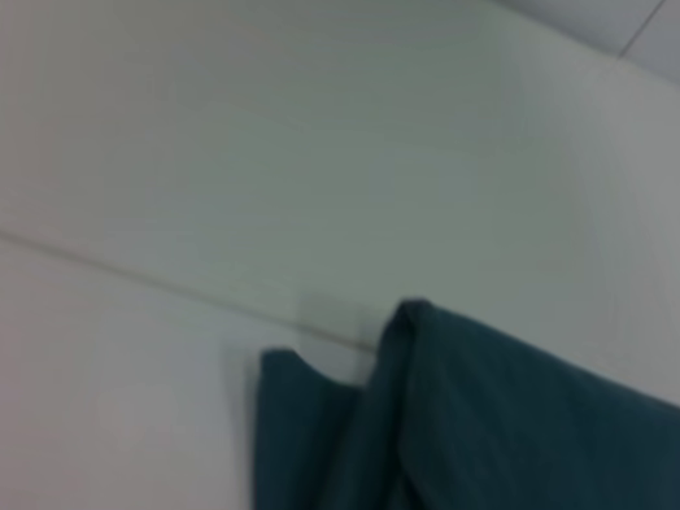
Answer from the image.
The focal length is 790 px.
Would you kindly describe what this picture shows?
It is a blurry view of a dark teal piece of fabric in front of or on a plain, pale surface with a thin line running across it.

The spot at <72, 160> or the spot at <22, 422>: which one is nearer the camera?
That would be the spot at <22, 422>.

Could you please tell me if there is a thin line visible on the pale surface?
Yes, there is.

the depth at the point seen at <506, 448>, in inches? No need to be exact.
The camera is 12in from the point seen at <506, 448>.

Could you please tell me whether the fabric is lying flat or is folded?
The fabric is folded or bunched up rather than lying flat.

